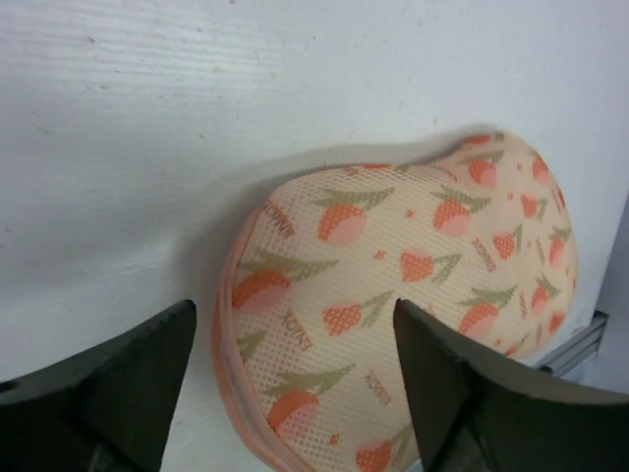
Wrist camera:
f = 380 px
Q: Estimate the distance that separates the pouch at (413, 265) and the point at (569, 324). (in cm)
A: 51
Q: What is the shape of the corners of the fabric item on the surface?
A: Rounded
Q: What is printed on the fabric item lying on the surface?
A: The fabric item is printed with a repeating fruit or vegetable motif with green leaves, along with small lettering.
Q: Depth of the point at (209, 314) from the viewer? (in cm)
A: 22
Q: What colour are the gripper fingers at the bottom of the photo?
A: The gripper fingers are black.
